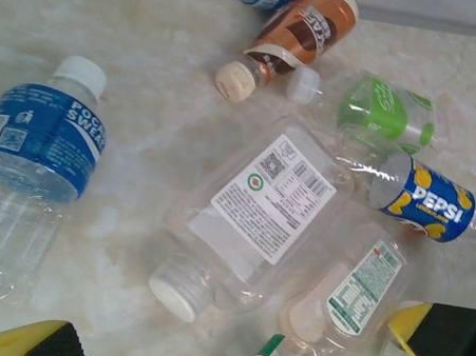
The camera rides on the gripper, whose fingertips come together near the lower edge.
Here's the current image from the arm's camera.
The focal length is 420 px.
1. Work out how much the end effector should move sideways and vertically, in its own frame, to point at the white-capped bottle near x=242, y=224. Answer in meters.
0.028 meters left / 0.066 meters down
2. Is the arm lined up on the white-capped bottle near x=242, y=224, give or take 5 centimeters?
No
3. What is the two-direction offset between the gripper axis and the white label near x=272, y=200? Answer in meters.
0.008 meters left / 0.060 meters down
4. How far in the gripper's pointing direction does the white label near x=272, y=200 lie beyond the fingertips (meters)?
Approximately 0.191 meters
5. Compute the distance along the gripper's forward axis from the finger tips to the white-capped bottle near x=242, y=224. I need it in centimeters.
Approximately 16.8 centimeters
